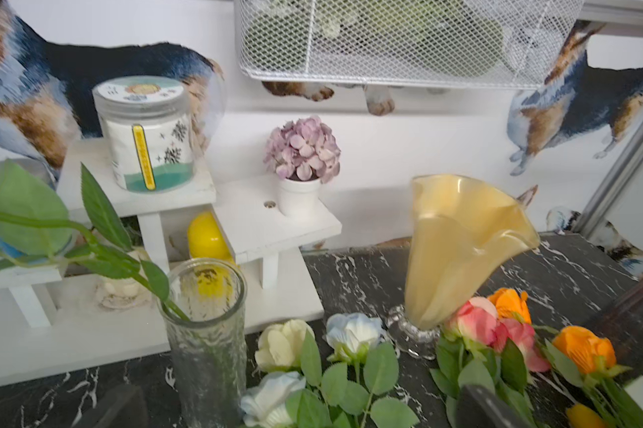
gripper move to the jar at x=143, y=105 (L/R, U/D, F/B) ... 5.5in left / 1.5in up / 9.3in forward
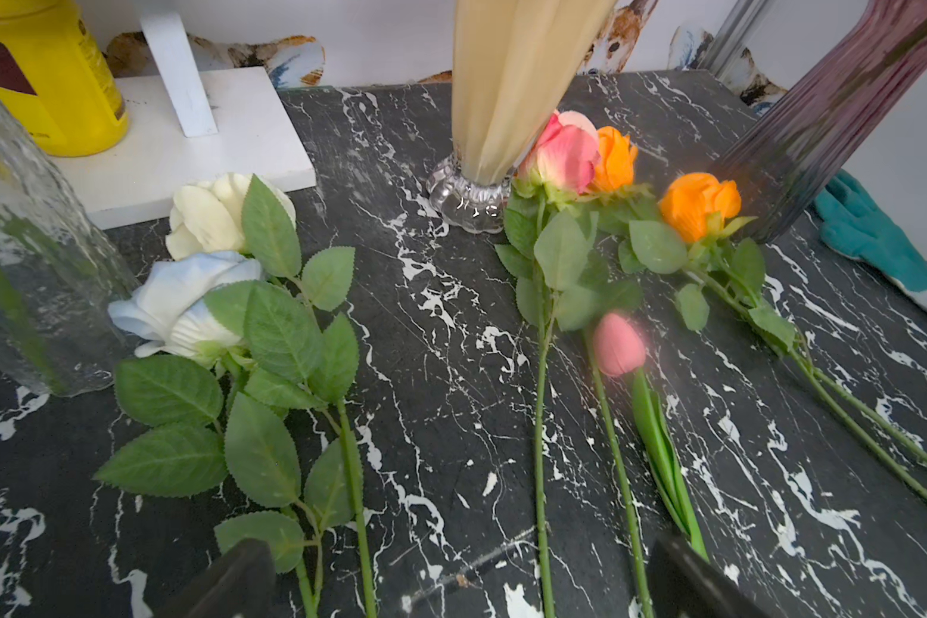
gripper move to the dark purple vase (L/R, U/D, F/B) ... 12.6in right / 5.7in up / 11.0in forward
